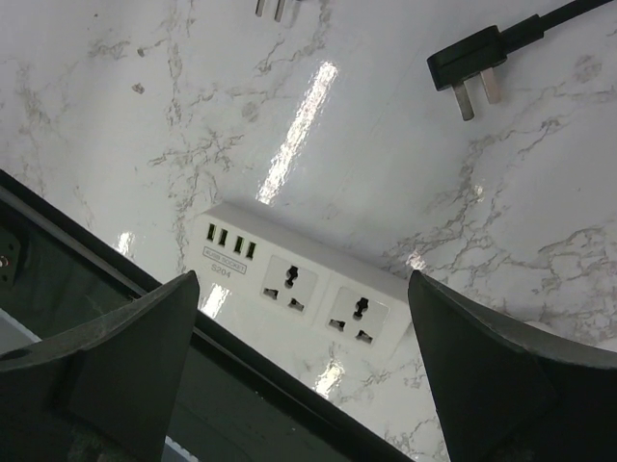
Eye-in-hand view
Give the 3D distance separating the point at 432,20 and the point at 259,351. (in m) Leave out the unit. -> 0.266
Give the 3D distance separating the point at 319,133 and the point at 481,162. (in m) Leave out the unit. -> 0.101
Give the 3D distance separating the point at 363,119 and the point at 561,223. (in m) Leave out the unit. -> 0.132
